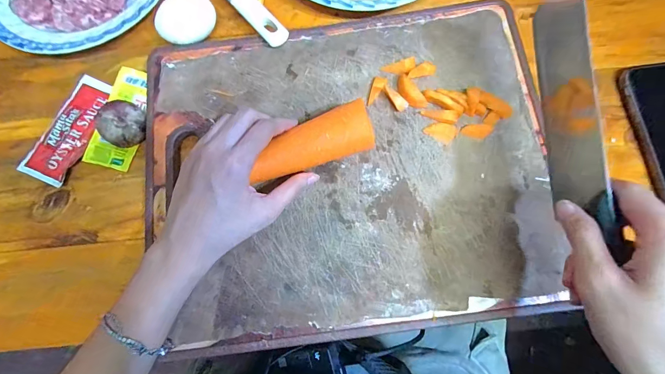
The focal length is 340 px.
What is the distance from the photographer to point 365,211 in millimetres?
298

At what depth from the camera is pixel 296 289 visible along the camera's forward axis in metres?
0.282

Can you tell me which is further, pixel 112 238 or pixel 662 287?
pixel 112 238

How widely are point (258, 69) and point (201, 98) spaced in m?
0.064

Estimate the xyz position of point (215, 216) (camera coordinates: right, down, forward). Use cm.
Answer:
(-8.4, 2.1, 23.8)

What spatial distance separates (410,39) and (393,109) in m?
0.079

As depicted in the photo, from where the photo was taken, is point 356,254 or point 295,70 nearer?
point 356,254

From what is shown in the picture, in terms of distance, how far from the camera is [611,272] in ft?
0.597

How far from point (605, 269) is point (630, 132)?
0.224 metres

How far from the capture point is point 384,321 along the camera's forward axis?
0.276 m

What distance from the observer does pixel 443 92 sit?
31.2cm

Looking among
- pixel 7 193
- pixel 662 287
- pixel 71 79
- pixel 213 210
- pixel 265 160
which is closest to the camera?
pixel 662 287

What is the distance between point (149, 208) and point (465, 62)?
329mm

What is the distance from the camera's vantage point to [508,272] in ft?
0.931

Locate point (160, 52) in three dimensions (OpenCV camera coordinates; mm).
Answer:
(-174, -135, 333)

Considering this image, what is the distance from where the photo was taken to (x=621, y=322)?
17.4 cm

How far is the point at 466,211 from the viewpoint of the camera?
29.7cm

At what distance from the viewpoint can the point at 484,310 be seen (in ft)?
0.906

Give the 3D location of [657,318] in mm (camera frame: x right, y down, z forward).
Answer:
(154, 63, 164)

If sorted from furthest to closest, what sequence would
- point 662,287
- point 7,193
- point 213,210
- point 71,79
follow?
point 71,79 → point 7,193 → point 213,210 → point 662,287

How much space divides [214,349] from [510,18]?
410 mm

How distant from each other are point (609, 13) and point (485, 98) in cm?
19.0

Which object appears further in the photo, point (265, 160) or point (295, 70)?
point (295, 70)
